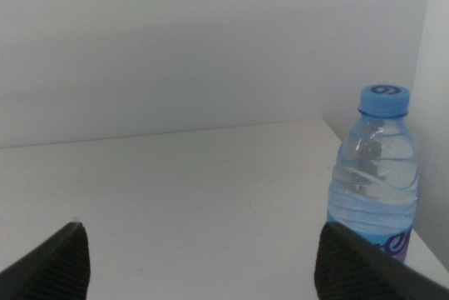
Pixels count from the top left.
Prompt: distance from fingertips to the bottle at (x=372, y=198)?
(a) 14.2 inches
(b) 7.9 inches
(c) 4.4 inches
(d) 2.4 inches
Response: (b) 7.9 inches

